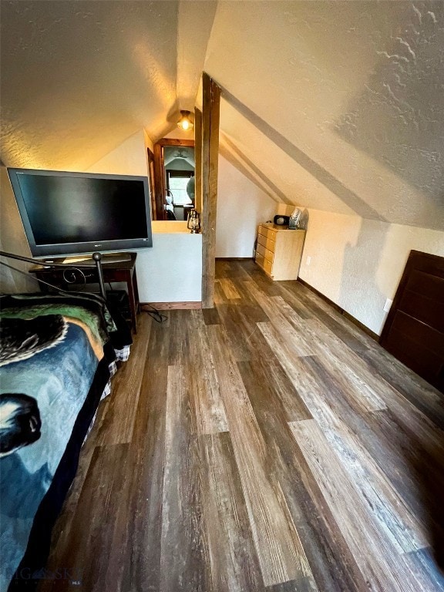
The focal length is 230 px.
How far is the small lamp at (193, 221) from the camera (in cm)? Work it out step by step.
Edge pixels: (193, 208), (193, 233)
Physical size ≈ 25.8 cm
Size in the image = 233 - 208 = 25 px
Distance from the camera = focal length × physical size / size in the image = 230 × 25.8 / 25 = 237.4 cm
